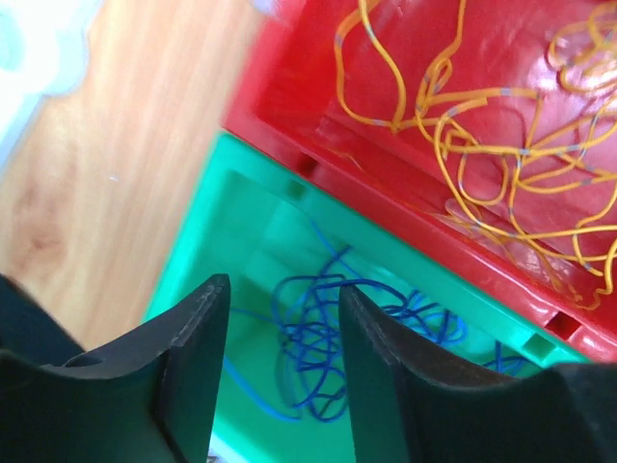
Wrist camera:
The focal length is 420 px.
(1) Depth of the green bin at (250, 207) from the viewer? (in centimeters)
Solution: 19 centimetres
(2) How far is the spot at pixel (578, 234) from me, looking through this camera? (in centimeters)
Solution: 18 centimetres
